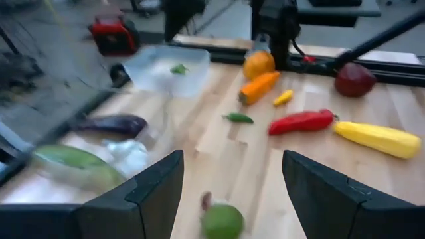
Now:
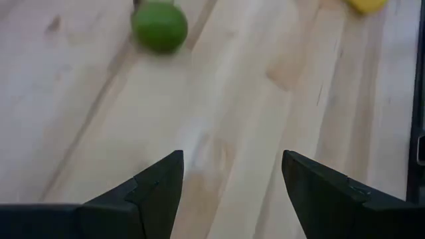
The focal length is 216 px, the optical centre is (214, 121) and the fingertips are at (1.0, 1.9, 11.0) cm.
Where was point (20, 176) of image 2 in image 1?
out of view
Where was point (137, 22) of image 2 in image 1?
[205, 225]
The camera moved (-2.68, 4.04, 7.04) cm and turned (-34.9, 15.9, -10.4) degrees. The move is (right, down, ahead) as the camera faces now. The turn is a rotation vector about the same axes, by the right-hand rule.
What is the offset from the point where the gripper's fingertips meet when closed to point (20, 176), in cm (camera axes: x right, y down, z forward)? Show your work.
In image 1: out of view, so can't triangulate
Estimated depth: about 17.1 cm
Right of the camera: about -15.6 cm
Down from the camera: about 4.5 cm
From the fingertips = (right, down, depth) - fingertips = (-15.6, 4.5, 17.1) - (1.0, 1.9, 11.0) = (-16.6, 2.6, 6.1) cm
Would closing now pinch that exact spot? no
